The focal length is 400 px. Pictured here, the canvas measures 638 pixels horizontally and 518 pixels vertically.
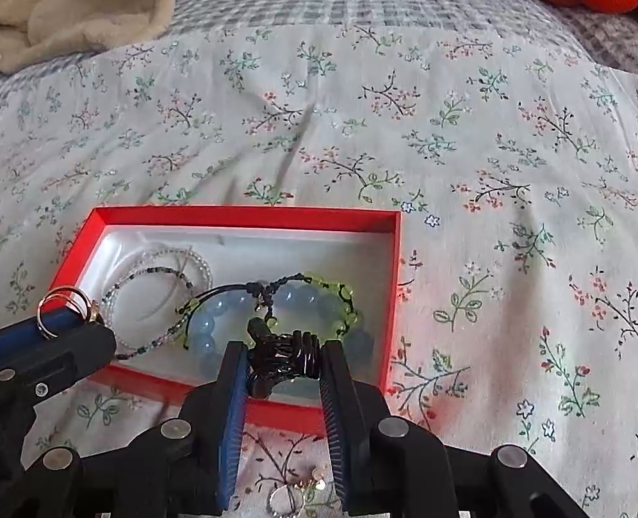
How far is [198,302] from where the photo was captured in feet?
0.58

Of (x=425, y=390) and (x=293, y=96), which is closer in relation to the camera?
(x=425, y=390)

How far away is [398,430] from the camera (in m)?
0.08

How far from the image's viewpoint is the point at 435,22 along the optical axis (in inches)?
14.64

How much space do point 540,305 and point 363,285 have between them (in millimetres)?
108

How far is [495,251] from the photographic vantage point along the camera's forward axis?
0.22 meters

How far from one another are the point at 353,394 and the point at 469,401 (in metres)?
0.11

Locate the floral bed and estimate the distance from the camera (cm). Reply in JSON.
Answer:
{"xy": [523, 155], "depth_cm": 29.2}

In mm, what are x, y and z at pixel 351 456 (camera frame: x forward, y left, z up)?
(73, -7, -40)

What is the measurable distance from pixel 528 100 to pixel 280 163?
0.799 ft

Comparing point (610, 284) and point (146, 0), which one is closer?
point (610, 284)

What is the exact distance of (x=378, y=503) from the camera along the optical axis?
0.219 ft

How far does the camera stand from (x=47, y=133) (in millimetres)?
435

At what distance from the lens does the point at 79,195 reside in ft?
1.01

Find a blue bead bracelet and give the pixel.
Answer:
(209, 334)

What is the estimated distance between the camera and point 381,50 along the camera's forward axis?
0.35 m

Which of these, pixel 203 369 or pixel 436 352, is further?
pixel 436 352

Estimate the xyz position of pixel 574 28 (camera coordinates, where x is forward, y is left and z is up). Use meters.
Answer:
(0.455, -0.422, 0.365)

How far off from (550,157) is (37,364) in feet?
1.21
